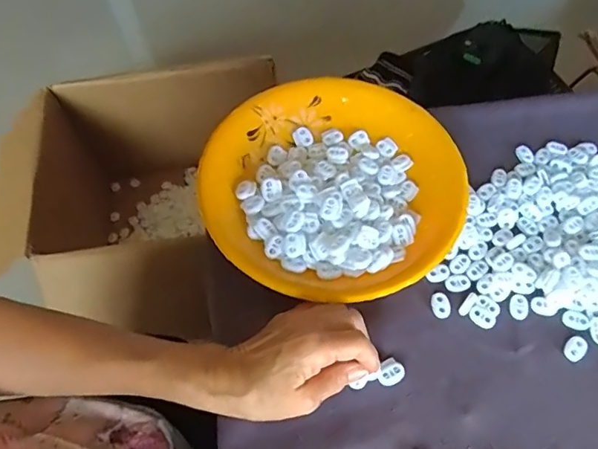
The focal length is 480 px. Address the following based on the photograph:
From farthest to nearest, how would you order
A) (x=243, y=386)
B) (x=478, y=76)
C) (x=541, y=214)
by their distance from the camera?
(x=478, y=76), (x=541, y=214), (x=243, y=386)

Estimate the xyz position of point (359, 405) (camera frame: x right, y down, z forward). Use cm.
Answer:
(4.8, 14.3, 37.6)

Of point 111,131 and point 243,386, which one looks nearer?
point 243,386

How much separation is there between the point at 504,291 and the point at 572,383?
9.0cm

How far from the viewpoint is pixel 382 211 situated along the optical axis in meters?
0.44

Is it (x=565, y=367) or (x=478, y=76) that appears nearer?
(x=565, y=367)

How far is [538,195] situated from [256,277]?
0.29 m

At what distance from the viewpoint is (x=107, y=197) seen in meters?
1.12

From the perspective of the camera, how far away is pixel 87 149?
1039 millimetres

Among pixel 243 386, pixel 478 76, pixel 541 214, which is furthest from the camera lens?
pixel 478 76

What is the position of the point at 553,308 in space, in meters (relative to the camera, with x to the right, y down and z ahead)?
(0.224, 0.075, 0.408)

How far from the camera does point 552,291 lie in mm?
410

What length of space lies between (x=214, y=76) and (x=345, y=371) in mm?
749

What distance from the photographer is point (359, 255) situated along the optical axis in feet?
1.34

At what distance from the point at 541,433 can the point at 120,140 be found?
93.9 cm

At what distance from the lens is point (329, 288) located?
0.40 meters

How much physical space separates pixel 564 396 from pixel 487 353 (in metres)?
0.07

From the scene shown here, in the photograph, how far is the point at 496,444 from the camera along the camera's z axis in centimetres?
35.9

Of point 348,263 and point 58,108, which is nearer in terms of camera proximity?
point 348,263

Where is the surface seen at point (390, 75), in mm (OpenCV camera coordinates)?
(155, -252, 799)

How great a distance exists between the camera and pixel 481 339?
403 mm

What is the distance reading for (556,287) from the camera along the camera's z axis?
410 millimetres

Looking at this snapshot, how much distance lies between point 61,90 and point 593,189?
87.6cm
